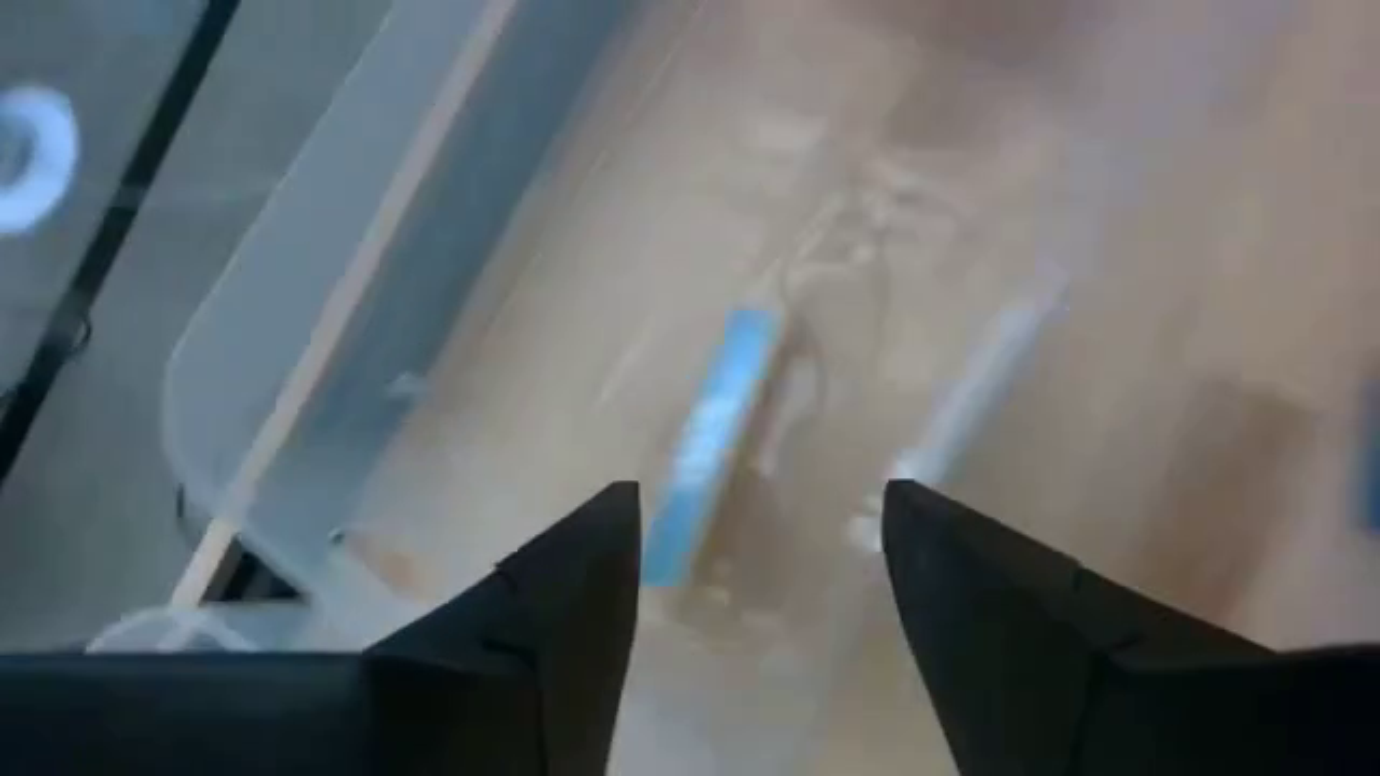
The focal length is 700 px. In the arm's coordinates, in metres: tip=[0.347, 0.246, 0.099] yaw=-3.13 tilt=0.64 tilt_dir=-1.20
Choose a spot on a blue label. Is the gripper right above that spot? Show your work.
Blue label: at (716, 440)
Going straight down, the gripper lands at: (814, 539)
Error right in the picture ≈ -0.025 m
Error up in the picture ≈ 0.026 m
Picture right, in the arm's axes = (cos(yaw), sin(yaw)) = (cos(-3.13), sin(-3.13)) = (-1.000, -0.012)
Picture up, in the arm's axes = (-sin(yaw), cos(yaw)) = (0.012, -1.000)
Move = error right · picture right + error up · picture up = -0.025 · (-1.000, -0.012) + 0.026 · (0.012, -1.000) = (0.025, -0.026) m
New position = tip + move = (0.347, 0.246) + (0.025, -0.026) = (0.372, 0.220) m
Length of the move = √(0.025² + (-0.026)²) = 0.036 m
Lined up (within 0.02 m)? 0.036 ≥ 0.02, so no
